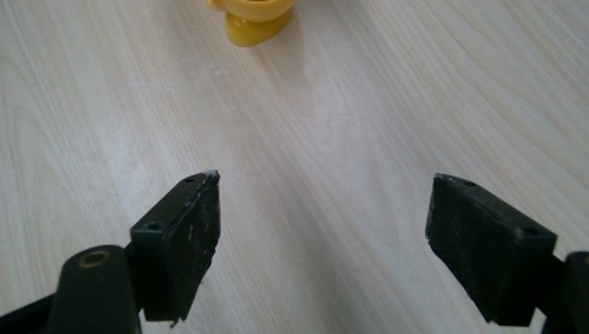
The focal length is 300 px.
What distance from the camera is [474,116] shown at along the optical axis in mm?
200

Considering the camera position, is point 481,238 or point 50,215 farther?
point 50,215

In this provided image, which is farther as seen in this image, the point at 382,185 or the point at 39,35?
the point at 39,35

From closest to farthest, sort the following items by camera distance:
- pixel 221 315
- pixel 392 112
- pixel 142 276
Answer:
1. pixel 142 276
2. pixel 221 315
3. pixel 392 112

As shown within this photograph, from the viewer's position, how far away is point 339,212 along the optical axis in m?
0.182

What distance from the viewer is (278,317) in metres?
0.167

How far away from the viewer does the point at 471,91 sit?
20.4 cm

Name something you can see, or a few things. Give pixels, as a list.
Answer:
- toy [256, 20]

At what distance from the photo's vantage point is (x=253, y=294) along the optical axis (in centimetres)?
17.0

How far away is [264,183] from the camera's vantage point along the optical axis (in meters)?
0.186

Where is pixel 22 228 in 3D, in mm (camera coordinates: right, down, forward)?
(-159, 37, 176)

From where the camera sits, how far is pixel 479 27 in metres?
0.217

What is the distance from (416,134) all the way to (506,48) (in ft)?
0.321

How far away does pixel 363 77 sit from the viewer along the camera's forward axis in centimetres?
20.5

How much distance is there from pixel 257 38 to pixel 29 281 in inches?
7.84

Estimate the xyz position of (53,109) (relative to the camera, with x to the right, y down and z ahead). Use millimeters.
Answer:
(-157, -37, 196)

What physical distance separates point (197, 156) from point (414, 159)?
0.137 m

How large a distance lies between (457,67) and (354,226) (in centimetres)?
13.3
